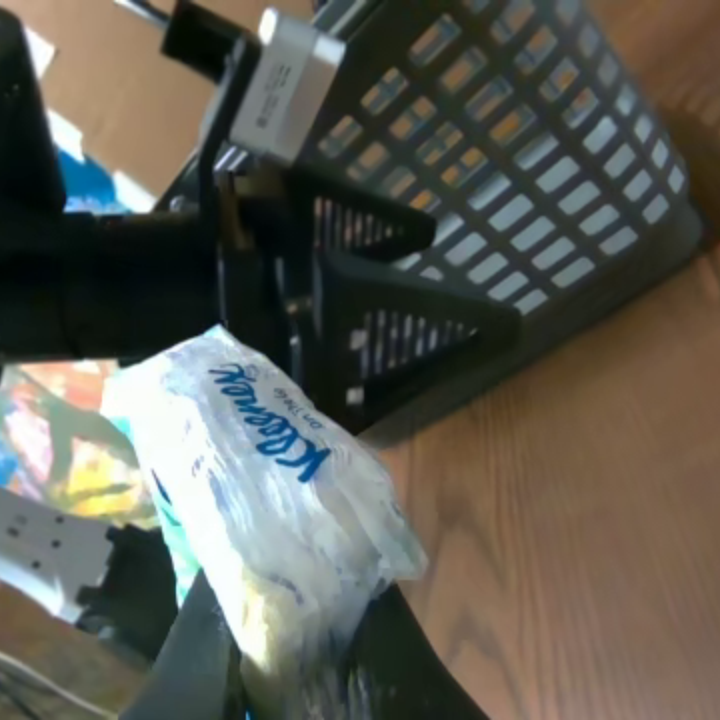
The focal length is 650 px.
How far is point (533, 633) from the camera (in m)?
0.36
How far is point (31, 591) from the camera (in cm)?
46.3
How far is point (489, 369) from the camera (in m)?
0.51
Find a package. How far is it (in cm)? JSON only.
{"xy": [275, 489], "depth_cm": 8.0}
